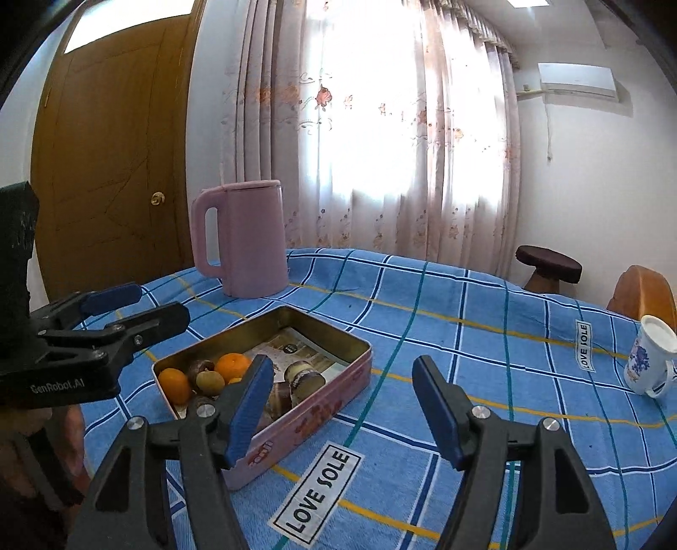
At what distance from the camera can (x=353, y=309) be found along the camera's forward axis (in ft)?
1.421

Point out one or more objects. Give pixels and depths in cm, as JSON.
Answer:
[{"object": "small yellow-green fruit", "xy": [210, 380], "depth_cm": 21.8}, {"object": "pink metal tin", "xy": [339, 402], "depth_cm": 23.3}, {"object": "pink electric kettle", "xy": [246, 241], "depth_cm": 43.7}]

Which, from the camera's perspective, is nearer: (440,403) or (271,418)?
(440,403)

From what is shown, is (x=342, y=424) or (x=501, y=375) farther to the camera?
(x=501, y=375)

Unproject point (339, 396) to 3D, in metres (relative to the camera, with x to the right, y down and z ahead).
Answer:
(-0.002, 0.099, 0.230)

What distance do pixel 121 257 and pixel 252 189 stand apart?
2.738ft

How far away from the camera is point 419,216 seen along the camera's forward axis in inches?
54.47

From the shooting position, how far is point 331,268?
20.47 inches

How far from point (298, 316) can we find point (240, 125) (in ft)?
2.926

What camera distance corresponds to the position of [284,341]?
13.44 inches

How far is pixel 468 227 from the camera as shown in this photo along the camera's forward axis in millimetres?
1695

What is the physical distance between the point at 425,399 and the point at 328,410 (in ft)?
0.490

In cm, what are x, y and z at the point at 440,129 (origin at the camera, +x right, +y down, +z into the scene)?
(59.7, -97.7, 126.5)

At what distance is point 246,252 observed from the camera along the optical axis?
0.444m

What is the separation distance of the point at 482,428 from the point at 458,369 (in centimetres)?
24.8

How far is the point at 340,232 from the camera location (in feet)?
4.076

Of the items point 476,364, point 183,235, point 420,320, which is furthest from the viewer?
point 183,235

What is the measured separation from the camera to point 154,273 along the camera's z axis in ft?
2.988
